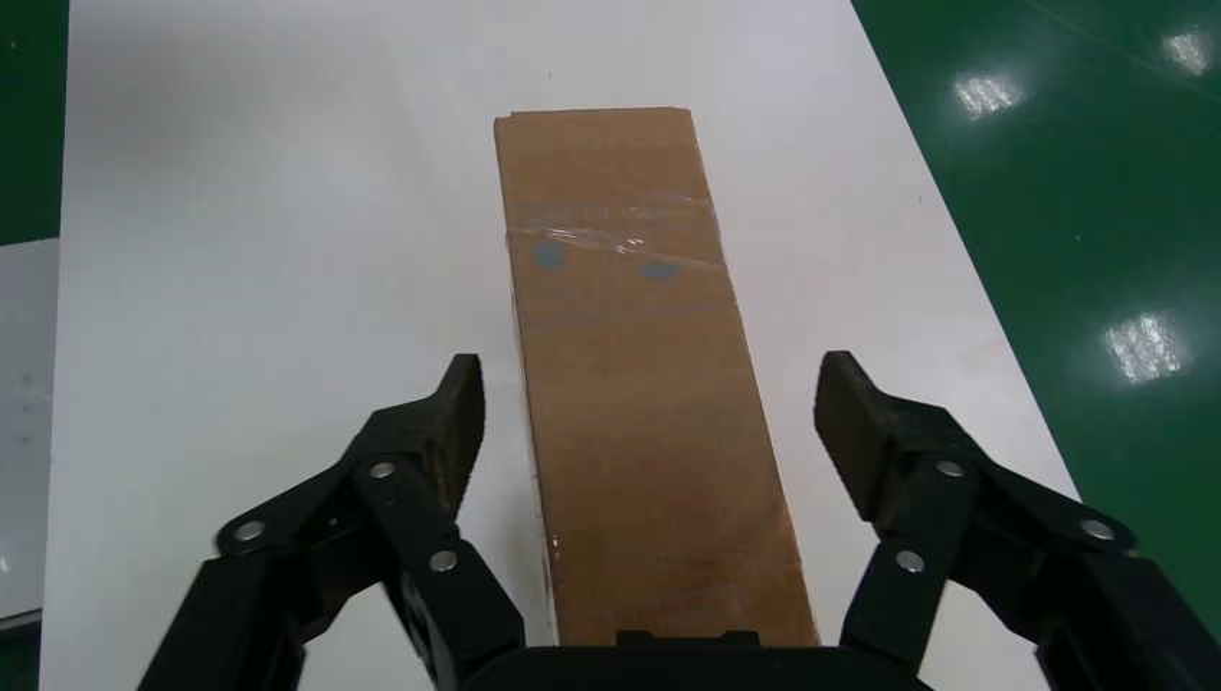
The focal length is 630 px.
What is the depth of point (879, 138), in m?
0.408
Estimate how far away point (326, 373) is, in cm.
32.4
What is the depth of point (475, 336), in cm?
33.8
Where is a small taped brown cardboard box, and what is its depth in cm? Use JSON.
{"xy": [671, 546], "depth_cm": 14.7}
